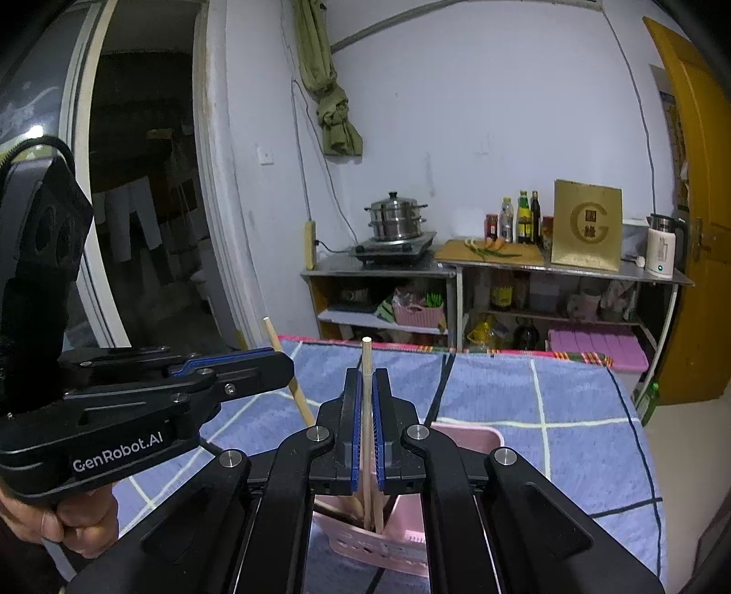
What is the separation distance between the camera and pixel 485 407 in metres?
0.38

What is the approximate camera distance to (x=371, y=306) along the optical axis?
1.41 metres

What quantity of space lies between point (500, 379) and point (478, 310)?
101.1 centimetres

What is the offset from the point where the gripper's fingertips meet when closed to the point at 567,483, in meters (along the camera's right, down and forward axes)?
(0.244, 0.175, 0.090)

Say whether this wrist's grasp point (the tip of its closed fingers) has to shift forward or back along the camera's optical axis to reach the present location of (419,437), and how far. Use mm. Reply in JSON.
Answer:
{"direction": "back", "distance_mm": 54}

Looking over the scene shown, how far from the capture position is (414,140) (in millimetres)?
1315

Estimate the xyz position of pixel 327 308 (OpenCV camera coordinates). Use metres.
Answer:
(-0.196, 0.007, 1.521)

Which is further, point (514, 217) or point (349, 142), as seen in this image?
point (349, 142)

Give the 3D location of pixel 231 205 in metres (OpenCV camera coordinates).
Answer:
(-0.554, -0.425, 1.034)

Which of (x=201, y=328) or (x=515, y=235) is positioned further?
(x=201, y=328)

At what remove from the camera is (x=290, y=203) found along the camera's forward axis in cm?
124.8

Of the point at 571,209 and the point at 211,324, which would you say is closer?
the point at 571,209

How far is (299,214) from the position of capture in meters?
1.31

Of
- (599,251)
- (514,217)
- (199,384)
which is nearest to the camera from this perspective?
(199,384)

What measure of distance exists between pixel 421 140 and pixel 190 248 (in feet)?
8.89

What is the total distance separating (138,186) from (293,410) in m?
2.67

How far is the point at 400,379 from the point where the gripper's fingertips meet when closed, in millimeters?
364

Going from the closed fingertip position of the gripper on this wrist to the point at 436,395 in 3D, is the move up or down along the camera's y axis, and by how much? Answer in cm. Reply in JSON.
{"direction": "down", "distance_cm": 10.5}

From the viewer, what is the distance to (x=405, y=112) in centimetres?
126.5

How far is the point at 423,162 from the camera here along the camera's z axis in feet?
4.44

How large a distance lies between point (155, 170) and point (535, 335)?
136.31 inches

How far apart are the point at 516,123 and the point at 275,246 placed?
1.34 meters

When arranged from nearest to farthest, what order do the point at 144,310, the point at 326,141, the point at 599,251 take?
the point at 599,251, the point at 326,141, the point at 144,310

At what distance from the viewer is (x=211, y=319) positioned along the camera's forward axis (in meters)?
2.66

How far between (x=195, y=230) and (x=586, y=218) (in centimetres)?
328.4

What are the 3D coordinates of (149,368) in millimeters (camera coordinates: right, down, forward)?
(-115, 33, 116)

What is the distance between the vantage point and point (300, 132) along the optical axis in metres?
1.24
